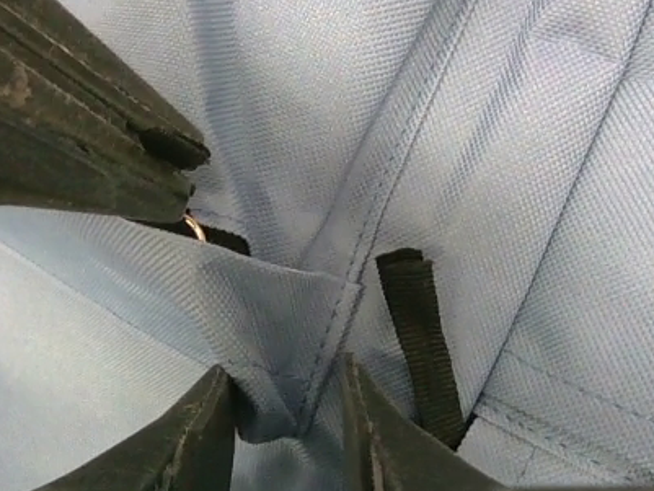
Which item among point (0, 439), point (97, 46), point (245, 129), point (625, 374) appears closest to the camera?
point (97, 46)

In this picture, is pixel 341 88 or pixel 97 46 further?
pixel 341 88

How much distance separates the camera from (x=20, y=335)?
20.1cm

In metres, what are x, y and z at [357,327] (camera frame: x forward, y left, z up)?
(0.144, -0.007, -0.019)

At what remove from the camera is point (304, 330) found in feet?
0.47

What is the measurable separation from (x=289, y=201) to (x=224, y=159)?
0.064 feet

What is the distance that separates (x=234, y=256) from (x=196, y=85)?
1.85 inches

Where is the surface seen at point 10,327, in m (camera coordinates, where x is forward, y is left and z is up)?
(0.204, 0.103, -0.027)

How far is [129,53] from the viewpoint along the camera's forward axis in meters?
0.17

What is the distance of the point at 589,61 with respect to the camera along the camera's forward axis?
13.9cm

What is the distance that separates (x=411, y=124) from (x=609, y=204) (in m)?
0.04

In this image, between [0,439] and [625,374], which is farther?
[0,439]

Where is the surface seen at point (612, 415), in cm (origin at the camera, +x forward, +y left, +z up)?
(12.9, -5.8, -3.5)

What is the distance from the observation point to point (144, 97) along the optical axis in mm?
93

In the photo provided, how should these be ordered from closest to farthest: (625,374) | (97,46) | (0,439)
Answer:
(97,46)
(625,374)
(0,439)

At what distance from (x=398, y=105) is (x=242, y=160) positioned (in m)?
0.04

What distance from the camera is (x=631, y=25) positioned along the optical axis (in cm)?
13.7

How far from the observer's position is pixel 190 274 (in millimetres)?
140

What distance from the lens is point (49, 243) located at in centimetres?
18.9

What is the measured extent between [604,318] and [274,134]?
82 mm

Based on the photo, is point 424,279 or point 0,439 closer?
point 424,279

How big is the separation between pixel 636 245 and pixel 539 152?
2.8 cm

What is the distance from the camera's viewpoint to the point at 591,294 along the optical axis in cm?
13.4
